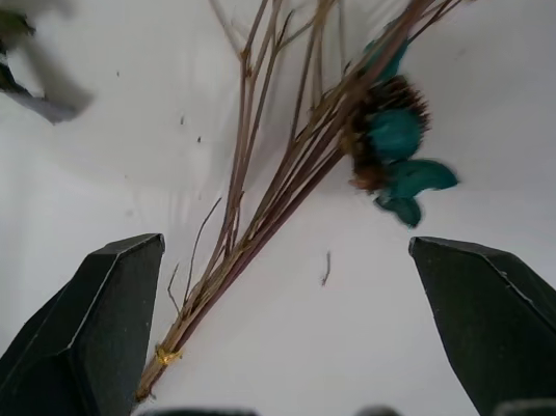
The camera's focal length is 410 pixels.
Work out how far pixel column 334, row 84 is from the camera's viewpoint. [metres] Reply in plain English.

The depth of pixel column 334, row 84 is 0.133 metres.

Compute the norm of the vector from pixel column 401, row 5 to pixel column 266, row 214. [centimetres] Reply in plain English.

Between pixel column 401, row 5 and pixel column 266, row 214, the distance is 8.1 centimetres.

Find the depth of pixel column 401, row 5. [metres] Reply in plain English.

The camera is separated from pixel column 401, row 5 by 0.125 metres.

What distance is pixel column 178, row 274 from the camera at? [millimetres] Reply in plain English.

The distance from the camera to pixel column 178, row 274 is 166 millimetres.

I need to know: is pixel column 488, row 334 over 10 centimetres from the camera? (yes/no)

No.

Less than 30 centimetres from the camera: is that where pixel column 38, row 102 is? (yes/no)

Yes.

